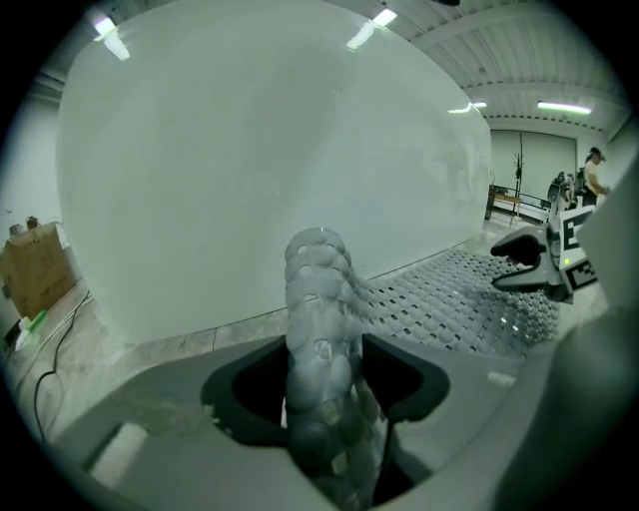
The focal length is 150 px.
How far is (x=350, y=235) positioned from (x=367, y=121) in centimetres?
20.3

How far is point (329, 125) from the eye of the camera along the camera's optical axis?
0.181 metres

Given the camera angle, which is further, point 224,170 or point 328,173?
point 328,173

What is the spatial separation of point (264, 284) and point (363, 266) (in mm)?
193

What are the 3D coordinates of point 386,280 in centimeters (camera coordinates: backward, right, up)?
(-29.4, 13.0, -4.9)

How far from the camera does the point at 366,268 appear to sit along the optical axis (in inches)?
12.09

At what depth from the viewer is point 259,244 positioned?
0.208 m

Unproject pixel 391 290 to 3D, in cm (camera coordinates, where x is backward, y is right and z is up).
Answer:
(-26.3, 12.8, -6.3)

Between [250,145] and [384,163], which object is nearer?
[250,145]

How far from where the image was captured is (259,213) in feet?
0.634

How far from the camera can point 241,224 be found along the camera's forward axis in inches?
7.41

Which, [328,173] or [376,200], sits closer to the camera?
[328,173]

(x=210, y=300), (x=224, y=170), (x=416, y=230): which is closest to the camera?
(x=224, y=170)

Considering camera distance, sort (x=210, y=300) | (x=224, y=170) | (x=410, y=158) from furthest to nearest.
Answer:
(x=410, y=158) → (x=210, y=300) → (x=224, y=170)

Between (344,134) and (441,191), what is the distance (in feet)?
1.063

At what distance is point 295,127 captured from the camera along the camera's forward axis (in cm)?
16.5

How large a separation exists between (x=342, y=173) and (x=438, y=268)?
1.026 feet

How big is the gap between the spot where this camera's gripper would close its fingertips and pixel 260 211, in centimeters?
17.1

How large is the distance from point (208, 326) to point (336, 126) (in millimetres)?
389

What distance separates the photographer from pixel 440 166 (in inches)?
11.91

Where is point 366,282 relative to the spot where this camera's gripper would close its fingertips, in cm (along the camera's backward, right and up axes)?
(-18.5, 8.0, 0.1)

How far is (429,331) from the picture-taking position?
0.174m

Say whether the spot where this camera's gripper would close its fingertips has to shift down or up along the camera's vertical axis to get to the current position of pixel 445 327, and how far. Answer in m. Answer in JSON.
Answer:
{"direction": "down", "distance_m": 0.050}

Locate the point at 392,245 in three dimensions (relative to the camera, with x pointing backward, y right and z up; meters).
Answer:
(-0.317, 0.154, 0.027)

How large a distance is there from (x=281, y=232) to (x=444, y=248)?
1.683 ft

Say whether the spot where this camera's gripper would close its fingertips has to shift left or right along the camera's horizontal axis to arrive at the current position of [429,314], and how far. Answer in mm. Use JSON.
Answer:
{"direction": "right", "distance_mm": 159}

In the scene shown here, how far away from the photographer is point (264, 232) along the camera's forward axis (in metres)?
0.205
